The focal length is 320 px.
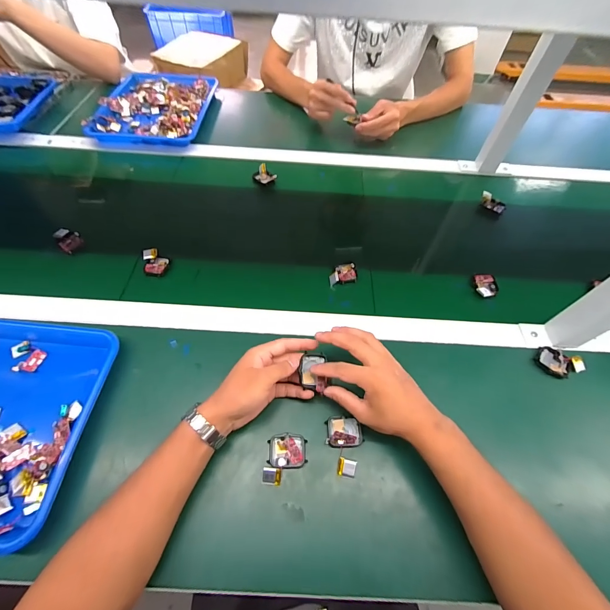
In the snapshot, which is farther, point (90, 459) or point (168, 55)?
point (168, 55)

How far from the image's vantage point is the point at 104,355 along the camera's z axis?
42.8 cm

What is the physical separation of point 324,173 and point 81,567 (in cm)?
69.5

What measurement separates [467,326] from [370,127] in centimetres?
48.7

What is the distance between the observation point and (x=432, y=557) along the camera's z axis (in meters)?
0.345

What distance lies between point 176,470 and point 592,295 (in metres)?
0.555

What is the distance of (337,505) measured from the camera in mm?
367

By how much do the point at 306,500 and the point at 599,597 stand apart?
0.900ft

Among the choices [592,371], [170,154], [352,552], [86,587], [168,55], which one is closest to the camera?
[86,587]

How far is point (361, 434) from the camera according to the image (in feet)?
1.309

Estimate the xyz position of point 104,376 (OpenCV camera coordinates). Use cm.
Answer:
(-25.9, 9.3, 40.9)

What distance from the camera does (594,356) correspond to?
58.3 centimetres

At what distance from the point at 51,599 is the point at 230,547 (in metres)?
0.155

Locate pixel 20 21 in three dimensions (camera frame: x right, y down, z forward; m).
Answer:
(-0.597, -0.595, 0.665)

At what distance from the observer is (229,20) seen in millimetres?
2084

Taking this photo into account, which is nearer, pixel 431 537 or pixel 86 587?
pixel 86 587

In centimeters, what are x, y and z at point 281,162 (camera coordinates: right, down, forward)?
(-5.0, -30.3, 67.6)

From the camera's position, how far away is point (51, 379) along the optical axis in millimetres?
420

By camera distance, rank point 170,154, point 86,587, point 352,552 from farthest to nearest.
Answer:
1. point 170,154
2. point 352,552
3. point 86,587

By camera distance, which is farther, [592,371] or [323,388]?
[592,371]

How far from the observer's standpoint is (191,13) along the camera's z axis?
78.06 inches

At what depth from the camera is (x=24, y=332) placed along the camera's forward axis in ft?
1.486

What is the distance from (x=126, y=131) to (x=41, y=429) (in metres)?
0.644
